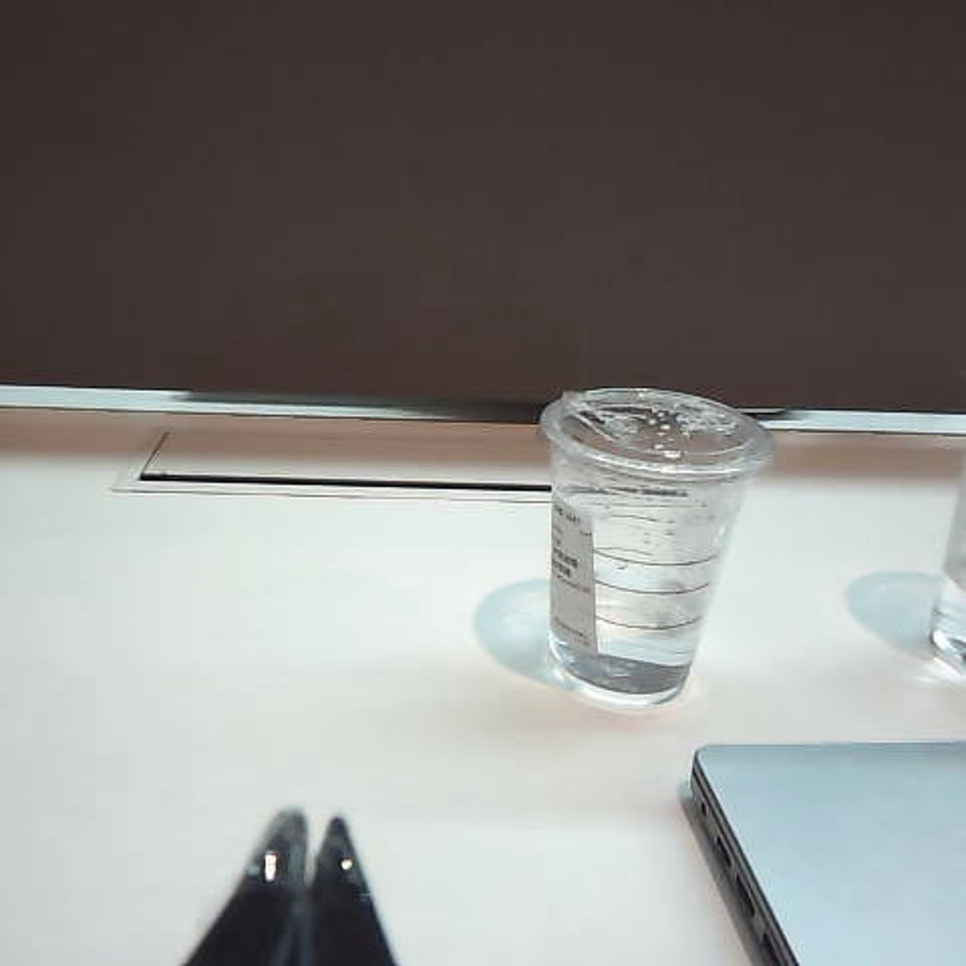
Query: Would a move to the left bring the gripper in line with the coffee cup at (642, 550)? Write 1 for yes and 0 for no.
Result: 0
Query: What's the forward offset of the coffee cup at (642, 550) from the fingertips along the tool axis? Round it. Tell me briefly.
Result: Approximately 25 cm.
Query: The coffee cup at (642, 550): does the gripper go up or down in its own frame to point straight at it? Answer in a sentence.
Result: The gripper should go down.
